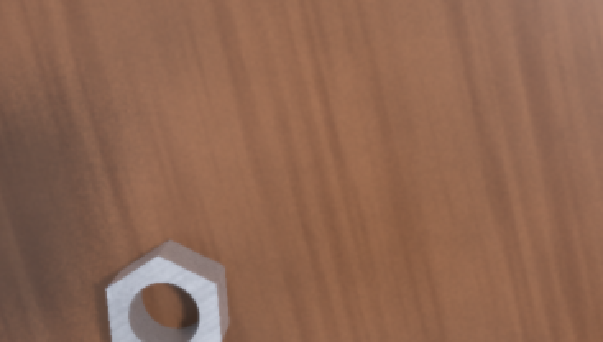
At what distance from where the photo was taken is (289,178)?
0.166 metres

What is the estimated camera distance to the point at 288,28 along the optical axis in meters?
0.161

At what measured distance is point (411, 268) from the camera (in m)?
0.169

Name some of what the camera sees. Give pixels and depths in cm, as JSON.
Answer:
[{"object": "nut", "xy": [160, 337], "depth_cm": 16.9}]

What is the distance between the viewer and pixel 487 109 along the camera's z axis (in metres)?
0.162

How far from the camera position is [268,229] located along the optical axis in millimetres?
169
